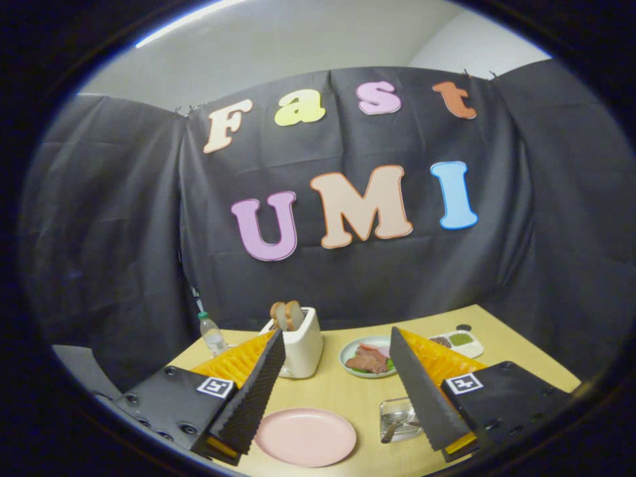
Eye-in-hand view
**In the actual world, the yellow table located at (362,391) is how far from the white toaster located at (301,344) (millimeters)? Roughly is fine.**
204

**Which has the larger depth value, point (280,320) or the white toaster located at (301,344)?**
point (280,320)

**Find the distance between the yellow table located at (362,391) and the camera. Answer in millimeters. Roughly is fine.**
383

